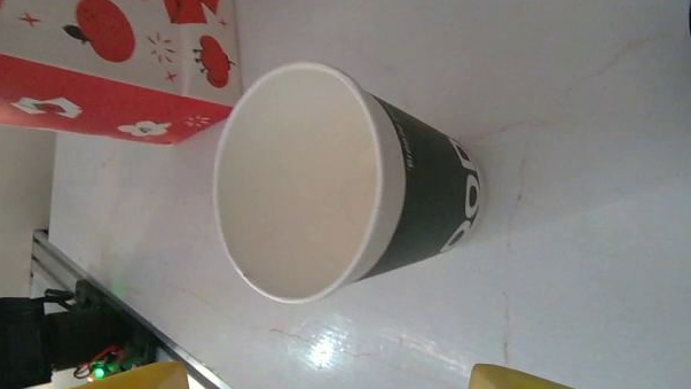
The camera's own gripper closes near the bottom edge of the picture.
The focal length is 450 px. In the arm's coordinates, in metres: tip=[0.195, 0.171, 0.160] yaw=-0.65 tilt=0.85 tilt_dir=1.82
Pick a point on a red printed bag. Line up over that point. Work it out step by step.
Red printed bag: pixel (72, 52)
Going straight down, the gripper lands at: (542, 304)
Error right in the image ≈ -0.220 m
Error up in the image ≈ 0.136 m
Image right, in the arm's axes = (cos(yaw), sin(yaw)) = (cos(-0.65), sin(-0.65)) = (0.796, -0.605)
Image up, in the arm's axes = (-sin(yaw), cos(yaw)) = (0.605, 0.796)
Move = error right * image right + error up * image up = -0.220 * (0.796, -0.605) + 0.136 * (0.605, 0.796) = (-0.093, 0.241) m
New position = tip + move = (0.195, 0.171) + (-0.093, 0.241) = (0.102, 0.412) m
Length of the move = sqrt((-0.093)^2 + 0.241^2) = 0.258 m
Lined up before the move (within 0.02 m)? 0.258 >= 0.02, so no
